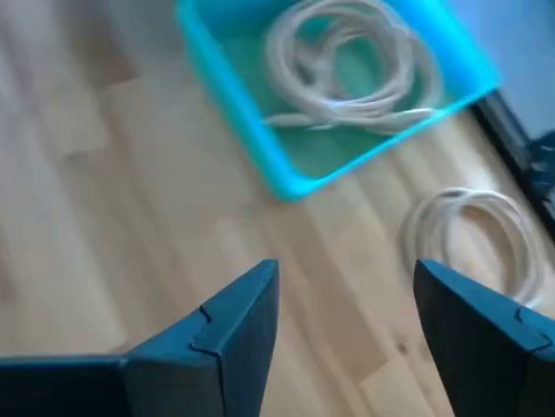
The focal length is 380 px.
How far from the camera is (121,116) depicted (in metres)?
0.32

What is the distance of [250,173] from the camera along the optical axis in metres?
0.33

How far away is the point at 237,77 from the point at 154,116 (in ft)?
0.28

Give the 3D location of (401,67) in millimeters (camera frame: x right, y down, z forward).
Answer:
(116, -131, 336)

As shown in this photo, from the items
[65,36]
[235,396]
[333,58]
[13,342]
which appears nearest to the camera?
[235,396]

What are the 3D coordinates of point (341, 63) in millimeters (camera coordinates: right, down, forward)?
(68, -152, 386)

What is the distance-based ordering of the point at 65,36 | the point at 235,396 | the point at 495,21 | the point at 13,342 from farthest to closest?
the point at 495,21
the point at 65,36
the point at 13,342
the point at 235,396

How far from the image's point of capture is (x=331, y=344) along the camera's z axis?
0.30 meters

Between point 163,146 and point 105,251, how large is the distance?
0.312 feet

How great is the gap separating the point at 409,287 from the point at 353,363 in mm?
85

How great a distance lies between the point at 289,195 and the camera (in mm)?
300

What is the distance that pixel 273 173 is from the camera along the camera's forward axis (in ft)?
0.96

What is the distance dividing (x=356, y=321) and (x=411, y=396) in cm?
7.6

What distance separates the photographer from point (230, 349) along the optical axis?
0.211 feet

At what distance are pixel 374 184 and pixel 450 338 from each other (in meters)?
0.28

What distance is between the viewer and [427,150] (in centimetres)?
38.2

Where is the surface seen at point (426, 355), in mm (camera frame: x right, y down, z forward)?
(129, 127, 312)

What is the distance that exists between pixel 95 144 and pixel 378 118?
23.4 cm

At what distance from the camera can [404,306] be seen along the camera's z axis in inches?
12.67

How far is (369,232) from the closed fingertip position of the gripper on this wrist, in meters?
0.24

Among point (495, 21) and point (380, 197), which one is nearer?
point (380, 197)

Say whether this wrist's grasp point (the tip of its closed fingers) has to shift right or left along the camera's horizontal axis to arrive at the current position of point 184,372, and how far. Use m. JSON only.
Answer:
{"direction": "left", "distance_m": 0.034}

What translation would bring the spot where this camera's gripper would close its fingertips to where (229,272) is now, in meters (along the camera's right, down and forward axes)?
(-0.059, 0.032, 0.191)

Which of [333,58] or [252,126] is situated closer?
[252,126]

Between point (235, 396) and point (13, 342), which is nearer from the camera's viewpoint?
point (235, 396)

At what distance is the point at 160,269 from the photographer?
28.8cm

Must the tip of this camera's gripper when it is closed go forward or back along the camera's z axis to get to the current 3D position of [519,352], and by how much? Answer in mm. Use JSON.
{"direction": "back", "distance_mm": 51}
